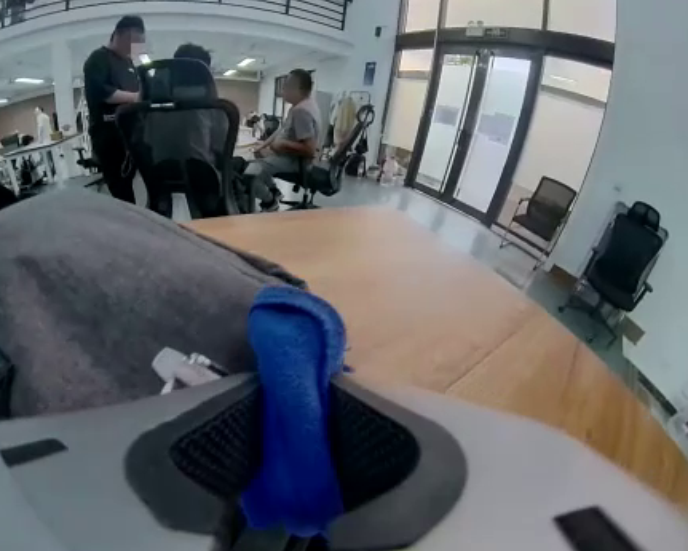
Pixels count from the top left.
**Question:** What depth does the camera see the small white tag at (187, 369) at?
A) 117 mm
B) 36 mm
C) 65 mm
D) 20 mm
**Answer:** A

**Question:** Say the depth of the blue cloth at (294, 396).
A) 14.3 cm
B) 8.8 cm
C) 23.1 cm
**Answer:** B

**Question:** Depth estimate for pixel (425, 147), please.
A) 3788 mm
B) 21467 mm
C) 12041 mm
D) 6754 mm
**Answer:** A

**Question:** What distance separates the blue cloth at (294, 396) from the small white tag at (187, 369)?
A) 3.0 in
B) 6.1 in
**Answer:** A

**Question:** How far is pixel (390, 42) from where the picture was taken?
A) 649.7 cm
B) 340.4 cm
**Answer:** B

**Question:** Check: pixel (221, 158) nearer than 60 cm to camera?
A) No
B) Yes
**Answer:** A

